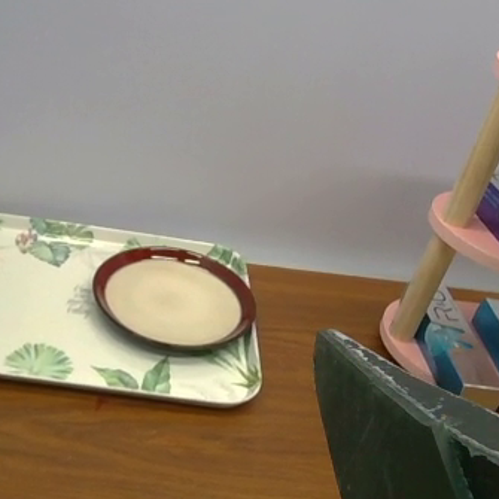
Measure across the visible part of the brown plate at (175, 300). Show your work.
Real span ≈ 20.1 cm
Edge pixels: (95, 280), (254, 319)
Span in the image = √((254 - 95)² + (319 - 280)²) = 164 px
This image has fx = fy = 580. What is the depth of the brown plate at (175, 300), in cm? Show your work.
Distance = focal length × real span / span in the image = 580 × 20.1 / 164 = 71.1 cm
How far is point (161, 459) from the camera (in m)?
0.544
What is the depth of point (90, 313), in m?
0.694
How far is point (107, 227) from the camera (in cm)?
86.6
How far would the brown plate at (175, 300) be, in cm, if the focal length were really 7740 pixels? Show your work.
Distance = focal length × real span / span in the image = 7740 × 20.1 / 164 = 948.6 cm
